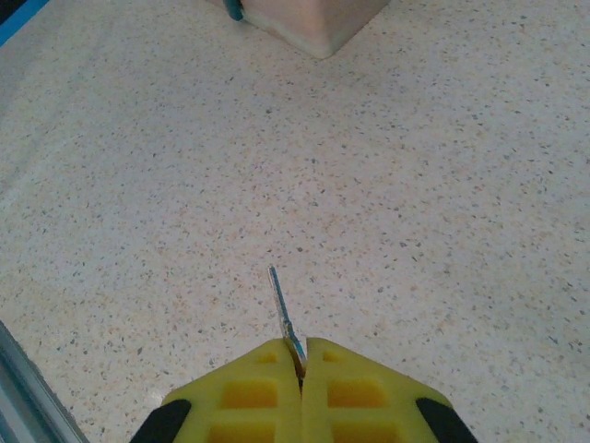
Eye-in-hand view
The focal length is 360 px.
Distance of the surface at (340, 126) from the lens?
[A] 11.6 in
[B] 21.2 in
A
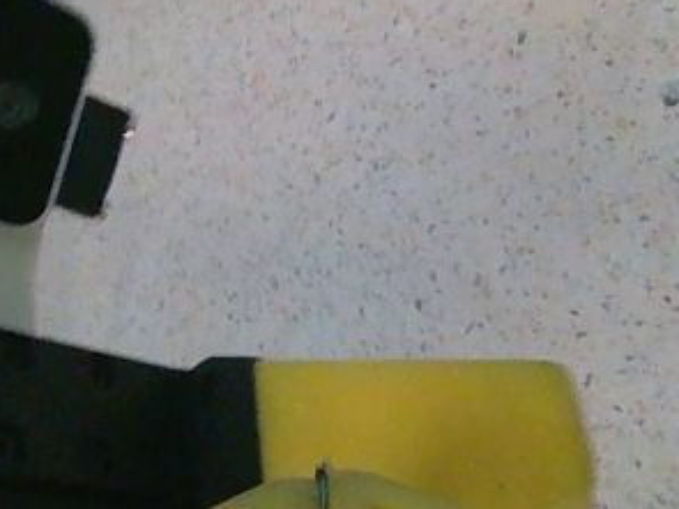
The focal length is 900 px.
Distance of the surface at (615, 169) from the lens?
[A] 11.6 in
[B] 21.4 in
A
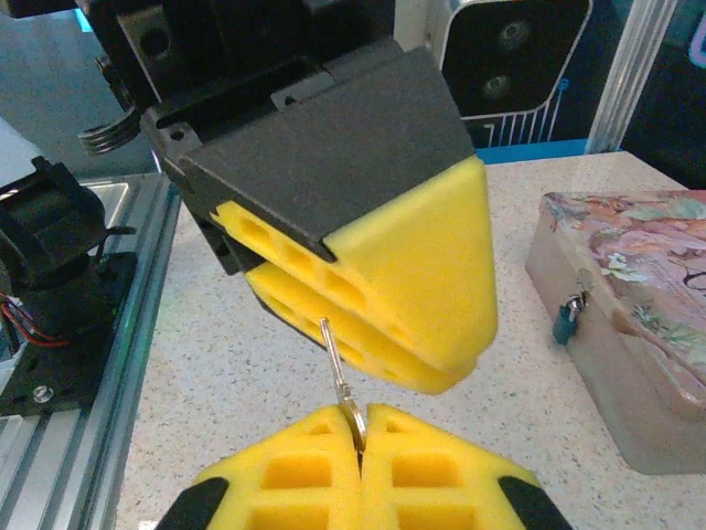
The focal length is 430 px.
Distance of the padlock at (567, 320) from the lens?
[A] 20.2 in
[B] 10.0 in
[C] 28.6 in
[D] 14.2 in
D
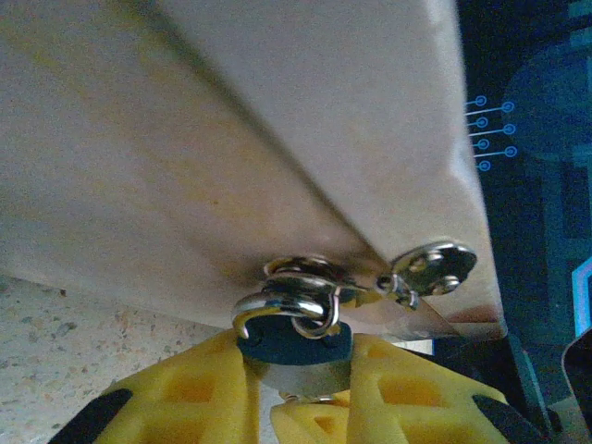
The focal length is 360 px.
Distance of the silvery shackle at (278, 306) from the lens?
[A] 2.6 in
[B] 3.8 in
A
